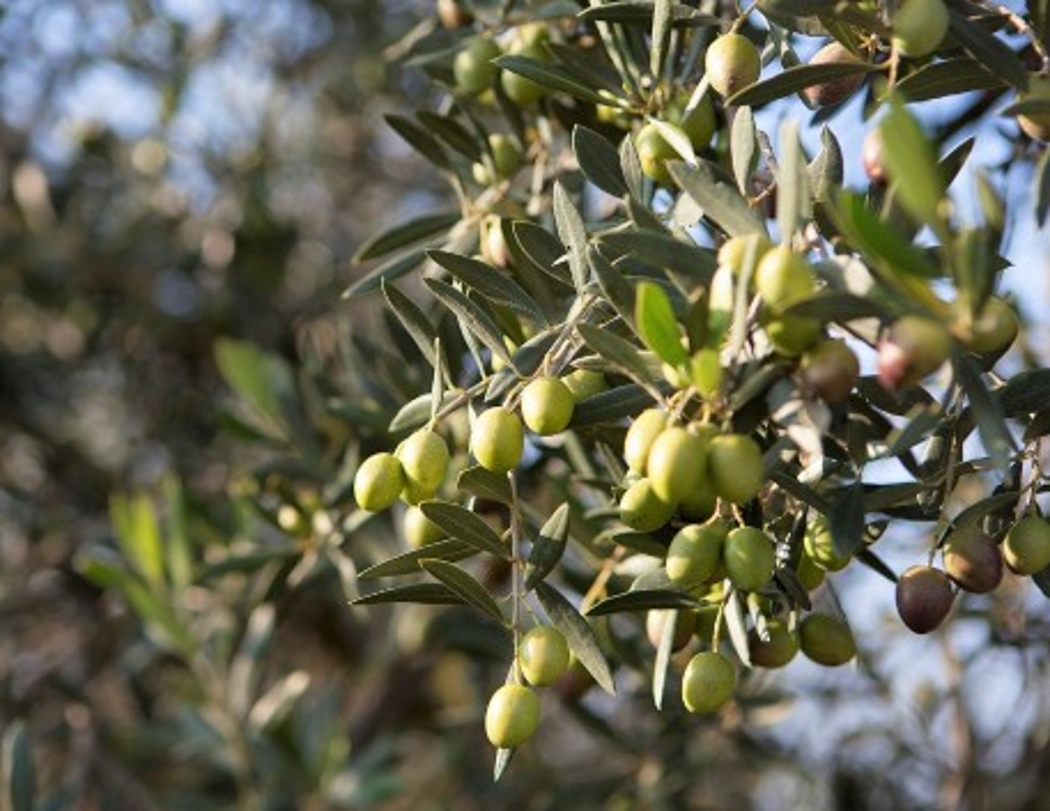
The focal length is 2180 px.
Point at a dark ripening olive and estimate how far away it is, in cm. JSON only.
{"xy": [910, 350], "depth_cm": 56.4}
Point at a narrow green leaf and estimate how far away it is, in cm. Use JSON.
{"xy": [798, 81], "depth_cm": 67.9}
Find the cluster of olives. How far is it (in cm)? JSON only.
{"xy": [520, 697], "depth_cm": 65.4}
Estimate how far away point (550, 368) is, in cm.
65.7
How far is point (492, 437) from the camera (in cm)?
63.5
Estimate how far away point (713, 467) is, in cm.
59.0
